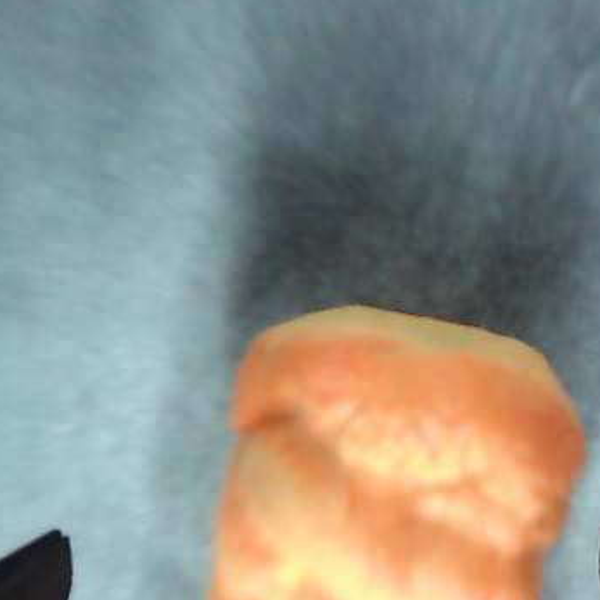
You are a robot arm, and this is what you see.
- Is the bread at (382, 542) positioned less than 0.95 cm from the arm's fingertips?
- No
